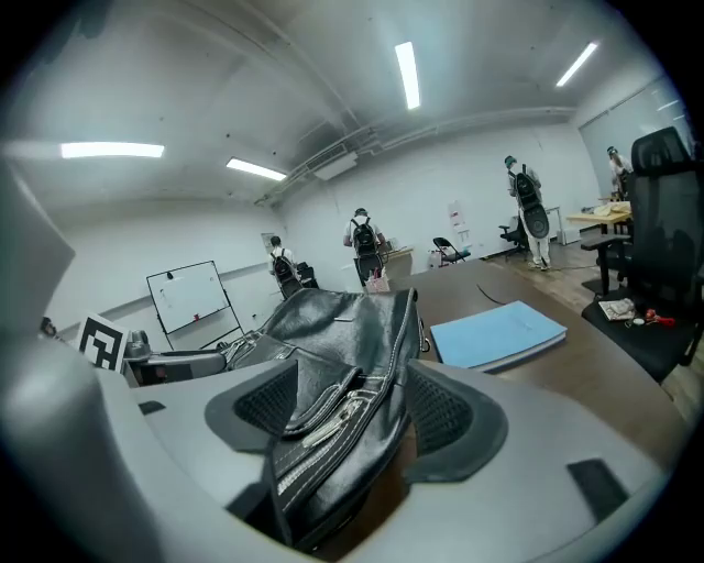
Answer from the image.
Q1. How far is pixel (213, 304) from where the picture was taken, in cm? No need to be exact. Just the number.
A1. 243

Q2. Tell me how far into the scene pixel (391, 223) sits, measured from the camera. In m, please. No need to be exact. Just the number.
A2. 3.54

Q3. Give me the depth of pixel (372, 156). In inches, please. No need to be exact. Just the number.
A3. 129

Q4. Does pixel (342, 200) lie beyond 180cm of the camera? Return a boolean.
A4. true

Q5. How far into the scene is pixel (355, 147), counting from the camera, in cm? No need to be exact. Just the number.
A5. 290

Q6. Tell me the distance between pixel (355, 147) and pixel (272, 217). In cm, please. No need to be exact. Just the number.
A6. 290

